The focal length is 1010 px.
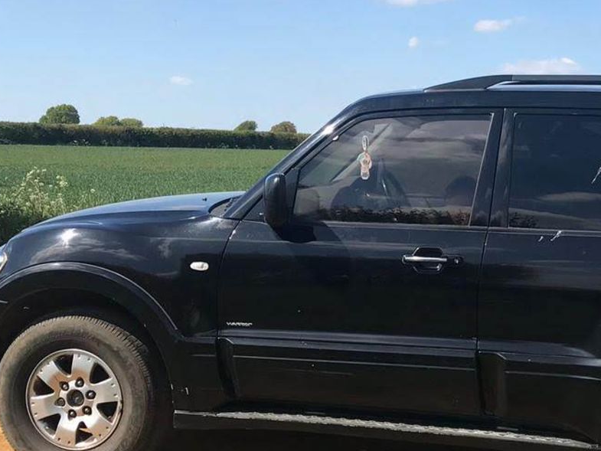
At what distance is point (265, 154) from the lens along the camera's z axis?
186 ft

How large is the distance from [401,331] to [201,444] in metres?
1.88

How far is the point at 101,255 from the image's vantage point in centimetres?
546

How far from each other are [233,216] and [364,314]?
875 mm

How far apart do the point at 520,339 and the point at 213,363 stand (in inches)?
61.5

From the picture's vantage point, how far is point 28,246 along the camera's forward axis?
568cm

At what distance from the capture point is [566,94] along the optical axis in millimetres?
4896

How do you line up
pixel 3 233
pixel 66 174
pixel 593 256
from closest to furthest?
1. pixel 593 256
2. pixel 3 233
3. pixel 66 174

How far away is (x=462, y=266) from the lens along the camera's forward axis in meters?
4.78

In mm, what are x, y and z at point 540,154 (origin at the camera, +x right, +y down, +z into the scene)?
(1174, -348, 4838)

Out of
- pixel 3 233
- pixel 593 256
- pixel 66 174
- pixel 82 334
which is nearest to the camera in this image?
pixel 593 256

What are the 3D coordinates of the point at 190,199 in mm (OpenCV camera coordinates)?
(-642, -158, 6242)

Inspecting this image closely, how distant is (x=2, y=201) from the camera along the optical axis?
50.6 ft

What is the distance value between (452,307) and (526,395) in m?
0.54

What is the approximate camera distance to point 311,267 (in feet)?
16.6

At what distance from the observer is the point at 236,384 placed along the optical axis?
5236 mm

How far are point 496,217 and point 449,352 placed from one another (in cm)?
69

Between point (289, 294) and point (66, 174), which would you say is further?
point (66, 174)

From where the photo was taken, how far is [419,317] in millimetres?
4850

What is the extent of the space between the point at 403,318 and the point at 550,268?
29.7 inches

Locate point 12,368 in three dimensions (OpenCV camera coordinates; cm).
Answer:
(-147, 74, 559)

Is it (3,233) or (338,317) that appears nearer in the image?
(338,317)

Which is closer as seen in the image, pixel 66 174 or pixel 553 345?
pixel 553 345
